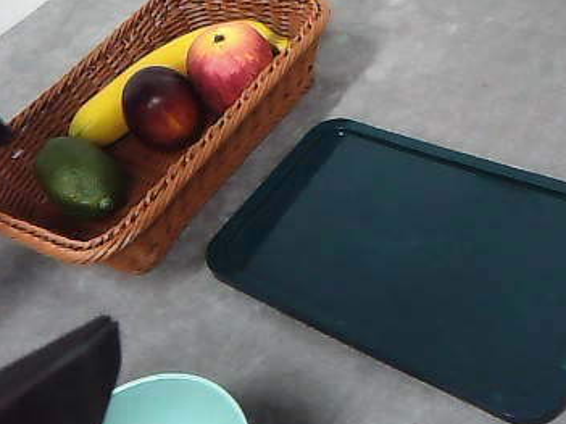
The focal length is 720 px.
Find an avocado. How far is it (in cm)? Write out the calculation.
Position in the image: (79, 176)
Endpoints: (43, 149), (116, 207)
Size in pixels = √((116 - 43)² + (207 - 149)²) = 93 px
Physical size ≈ 7.3 cm
Distance = focal length · physical size / size in pixels = 720 · 7.3 / 93 = 56.5 cm
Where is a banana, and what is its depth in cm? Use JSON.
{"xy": [99, 123], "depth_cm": 59.6}
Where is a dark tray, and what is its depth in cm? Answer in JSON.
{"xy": [466, 270], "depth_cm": 46.2}
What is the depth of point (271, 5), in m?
0.645
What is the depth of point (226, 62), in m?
0.569
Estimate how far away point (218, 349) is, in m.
0.465
